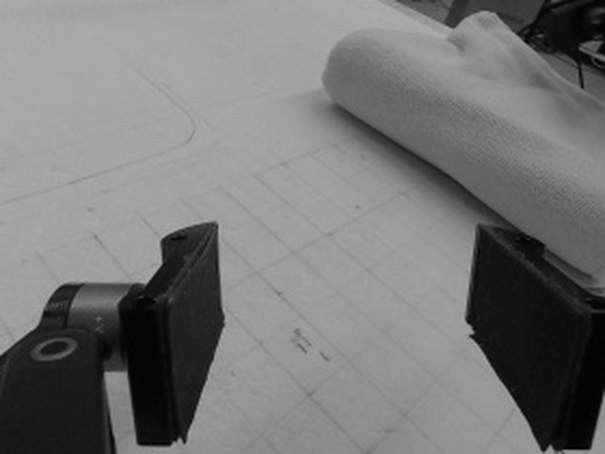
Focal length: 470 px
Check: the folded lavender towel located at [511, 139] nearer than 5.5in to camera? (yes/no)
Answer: no
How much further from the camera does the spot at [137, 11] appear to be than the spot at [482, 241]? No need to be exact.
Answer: 9in
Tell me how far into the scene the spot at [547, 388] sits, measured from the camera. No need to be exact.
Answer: 3in
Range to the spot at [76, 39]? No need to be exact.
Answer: 11in
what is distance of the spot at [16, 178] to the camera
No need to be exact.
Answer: 7in
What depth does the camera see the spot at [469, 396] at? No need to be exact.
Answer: 6in
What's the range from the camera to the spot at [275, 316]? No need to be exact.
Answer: 6in
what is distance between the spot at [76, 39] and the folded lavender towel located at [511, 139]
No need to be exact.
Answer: 10in
